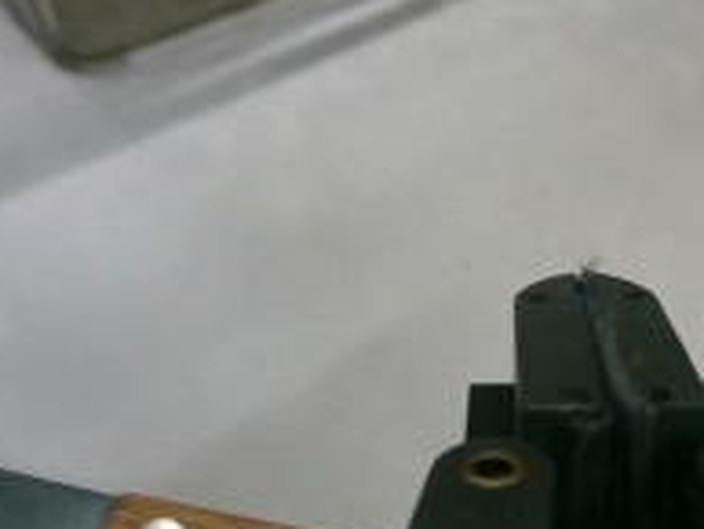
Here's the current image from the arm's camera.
### how far between pixel column 49, row 355 and pixel column 231, row 162
(Unit: cm) Number only.
5.8

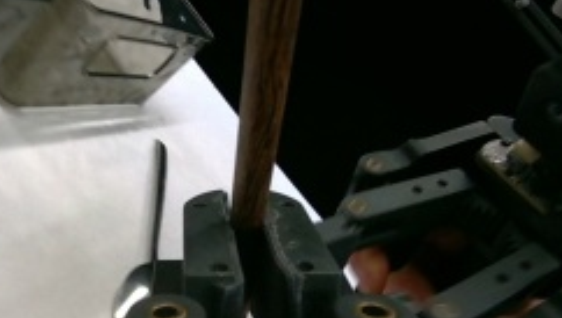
### how far between pixel column 1, row 237 and pixel column 275, row 295
(Unit: cm) Number only.
16.9

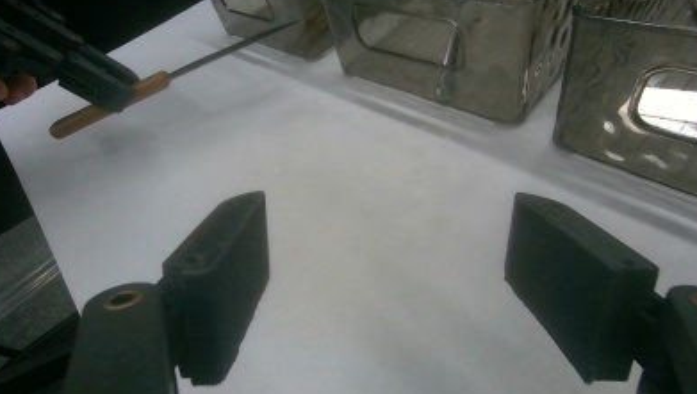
### how far between pixel column 196, row 202 and pixel column 211, row 371
(Unit: cm) Number only.
19.9

